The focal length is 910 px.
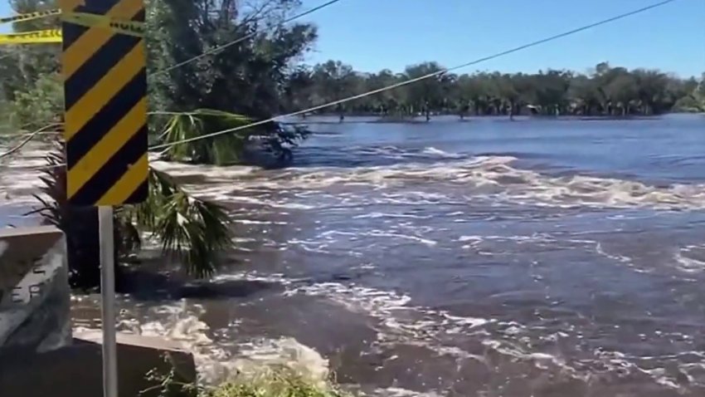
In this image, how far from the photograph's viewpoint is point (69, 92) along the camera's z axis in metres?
2.69

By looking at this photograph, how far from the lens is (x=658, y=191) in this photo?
20.5m

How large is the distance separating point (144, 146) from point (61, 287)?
63.5 inches

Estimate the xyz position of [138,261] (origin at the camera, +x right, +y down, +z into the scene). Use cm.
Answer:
(-270, 79, 1141)

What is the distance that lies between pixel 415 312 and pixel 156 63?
2539 centimetres

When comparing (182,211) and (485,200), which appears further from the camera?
(485,200)

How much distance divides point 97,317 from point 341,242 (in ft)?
19.2

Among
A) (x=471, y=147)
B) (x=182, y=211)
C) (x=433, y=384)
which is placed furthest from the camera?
(x=471, y=147)

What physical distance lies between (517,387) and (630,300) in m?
3.46

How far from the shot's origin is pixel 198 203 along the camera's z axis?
32.4 feet

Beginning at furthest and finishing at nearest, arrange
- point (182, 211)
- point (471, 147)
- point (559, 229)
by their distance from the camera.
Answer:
point (471, 147)
point (559, 229)
point (182, 211)

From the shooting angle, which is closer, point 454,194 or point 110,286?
point 110,286

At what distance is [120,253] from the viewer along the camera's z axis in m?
10.7

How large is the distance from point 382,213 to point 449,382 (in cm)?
1081

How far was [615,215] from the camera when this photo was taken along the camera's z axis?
1692cm

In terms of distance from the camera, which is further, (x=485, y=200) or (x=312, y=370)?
(x=485, y=200)

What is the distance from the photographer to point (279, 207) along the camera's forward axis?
1934cm

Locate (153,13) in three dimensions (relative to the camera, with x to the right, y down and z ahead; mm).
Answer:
(-7133, -6599, 32375)

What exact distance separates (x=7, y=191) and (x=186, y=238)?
13.1m

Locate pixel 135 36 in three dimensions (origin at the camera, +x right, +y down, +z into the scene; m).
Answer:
(-0.66, -0.50, 2.77)

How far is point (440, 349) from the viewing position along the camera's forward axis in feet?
26.3

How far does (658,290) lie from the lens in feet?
34.3

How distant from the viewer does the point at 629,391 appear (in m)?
7.04
